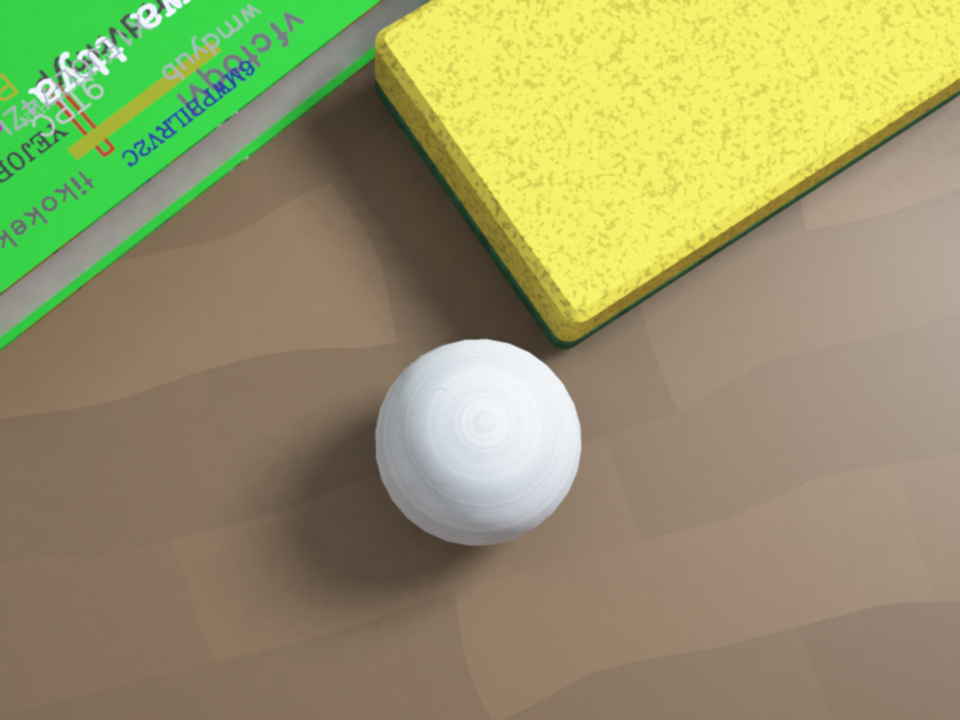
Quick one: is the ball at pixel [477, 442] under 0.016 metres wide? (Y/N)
N
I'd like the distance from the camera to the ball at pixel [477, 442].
0.271 metres
